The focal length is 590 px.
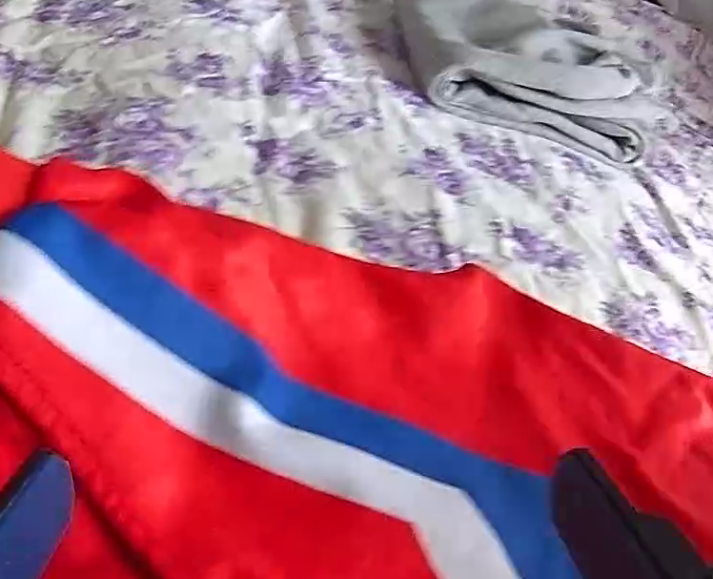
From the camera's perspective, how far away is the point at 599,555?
88 mm

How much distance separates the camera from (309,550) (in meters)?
0.15

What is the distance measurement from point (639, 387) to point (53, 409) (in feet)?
0.83

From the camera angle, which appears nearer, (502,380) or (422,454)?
(422,454)

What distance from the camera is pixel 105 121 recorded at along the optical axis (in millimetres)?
249

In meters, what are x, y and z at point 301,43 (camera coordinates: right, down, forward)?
(-0.039, -0.186, 0.415)

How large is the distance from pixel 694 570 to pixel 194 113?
0.28 meters

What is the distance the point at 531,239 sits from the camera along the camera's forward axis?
1.144 feet

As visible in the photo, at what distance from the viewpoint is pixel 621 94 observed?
479 mm

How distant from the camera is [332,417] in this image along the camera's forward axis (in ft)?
0.62

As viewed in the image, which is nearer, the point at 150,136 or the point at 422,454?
the point at 422,454

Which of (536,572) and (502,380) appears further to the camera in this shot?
(502,380)

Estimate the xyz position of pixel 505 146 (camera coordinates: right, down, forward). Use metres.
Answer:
(0.116, -0.110, 0.435)

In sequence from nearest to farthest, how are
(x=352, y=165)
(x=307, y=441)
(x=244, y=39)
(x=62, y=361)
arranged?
(x=62, y=361) → (x=307, y=441) → (x=352, y=165) → (x=244, y=39)

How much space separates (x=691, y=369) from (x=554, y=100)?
10.43 inches

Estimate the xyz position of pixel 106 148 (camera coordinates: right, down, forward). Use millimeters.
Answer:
(-108, -62, 235)

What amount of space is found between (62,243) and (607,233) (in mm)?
366

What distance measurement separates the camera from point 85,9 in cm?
33.2

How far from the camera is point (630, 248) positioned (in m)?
0.40

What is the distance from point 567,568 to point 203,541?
0.415 feet

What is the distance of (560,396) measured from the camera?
9.50 inches

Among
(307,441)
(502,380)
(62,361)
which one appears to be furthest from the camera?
(502,380)

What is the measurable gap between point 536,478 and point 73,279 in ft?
0.57
